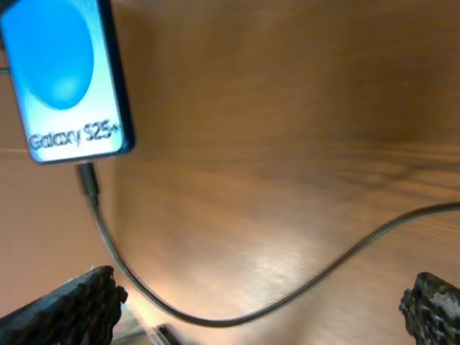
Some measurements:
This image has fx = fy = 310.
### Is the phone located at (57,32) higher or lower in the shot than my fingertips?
Higher

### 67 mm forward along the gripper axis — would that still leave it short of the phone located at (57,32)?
Yes

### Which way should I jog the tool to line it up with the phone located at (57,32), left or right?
left

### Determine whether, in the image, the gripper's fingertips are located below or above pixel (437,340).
Above

